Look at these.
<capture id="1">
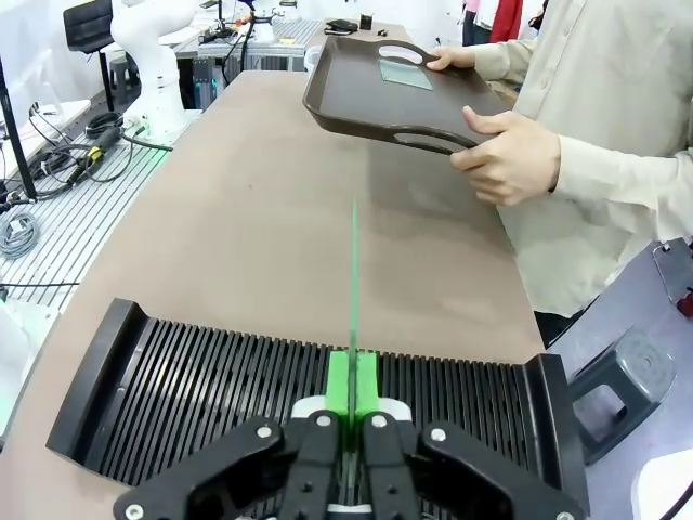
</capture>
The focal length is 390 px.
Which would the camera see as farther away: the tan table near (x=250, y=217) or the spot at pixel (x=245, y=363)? The tan table near (x=250, y=217).
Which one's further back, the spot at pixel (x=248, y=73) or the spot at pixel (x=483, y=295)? The spot at pixel (x=248, y=73).
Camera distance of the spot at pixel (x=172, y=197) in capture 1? 56.6 centimetres.
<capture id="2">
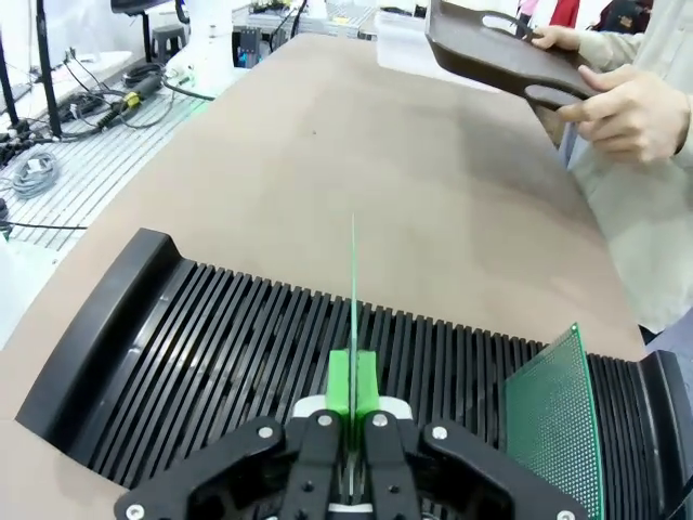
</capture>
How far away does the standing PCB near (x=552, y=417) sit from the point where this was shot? 18.9 centimetres.
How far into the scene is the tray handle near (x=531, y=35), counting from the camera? 54.3 centimetres.
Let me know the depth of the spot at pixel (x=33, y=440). 18.7 centimetres.
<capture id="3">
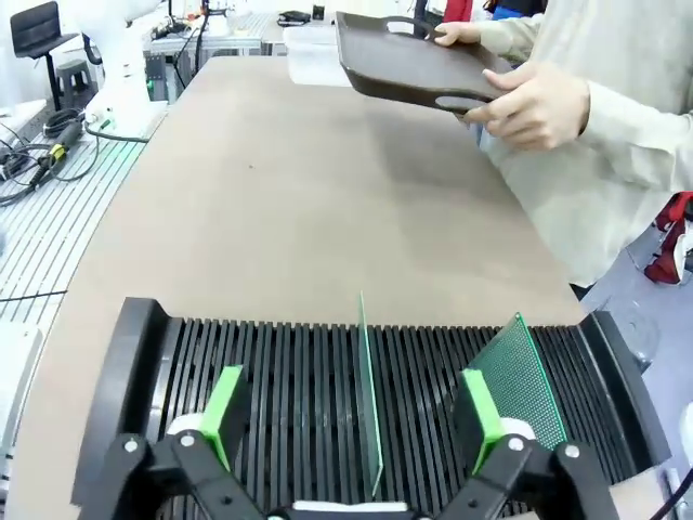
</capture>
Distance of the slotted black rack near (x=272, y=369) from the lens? 29.9 centimetres.
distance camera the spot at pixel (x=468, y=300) 40.3 centimetres.
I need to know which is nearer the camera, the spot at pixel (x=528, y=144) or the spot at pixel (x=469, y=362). The spot at pixel (x=469, y=362).
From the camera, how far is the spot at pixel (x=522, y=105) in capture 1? 54.7 centimetres.
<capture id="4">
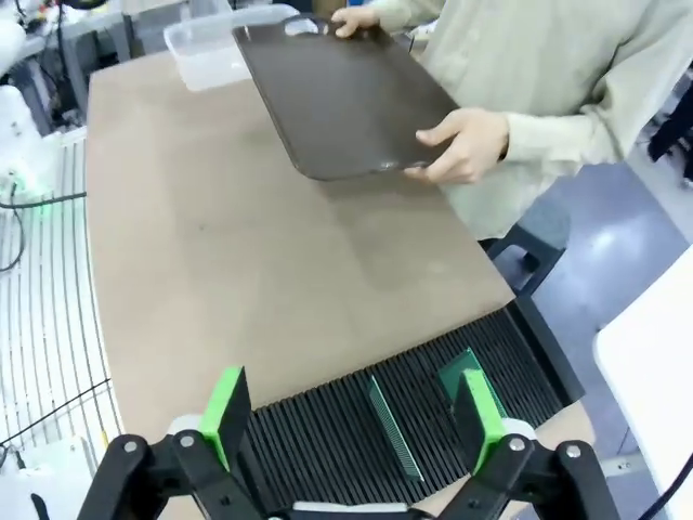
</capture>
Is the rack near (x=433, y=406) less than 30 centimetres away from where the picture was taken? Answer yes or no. No.
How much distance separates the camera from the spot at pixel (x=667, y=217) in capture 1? 34.4 centimetres.
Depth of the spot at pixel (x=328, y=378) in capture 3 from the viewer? 29.8 centimetres.
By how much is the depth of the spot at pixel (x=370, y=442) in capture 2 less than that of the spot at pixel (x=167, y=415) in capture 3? 16.1 centimetres.
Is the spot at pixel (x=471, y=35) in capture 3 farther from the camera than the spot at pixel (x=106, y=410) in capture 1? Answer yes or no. Yes.
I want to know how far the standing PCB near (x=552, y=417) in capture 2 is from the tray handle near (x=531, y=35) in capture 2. 65.1 centimetres.
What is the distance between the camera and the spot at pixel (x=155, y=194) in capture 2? 38.1 centimetres.
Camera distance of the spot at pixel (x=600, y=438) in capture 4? 135.9 centimetres.
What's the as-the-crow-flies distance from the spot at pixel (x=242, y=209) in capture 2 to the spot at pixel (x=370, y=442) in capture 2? 32.2 centimetres.
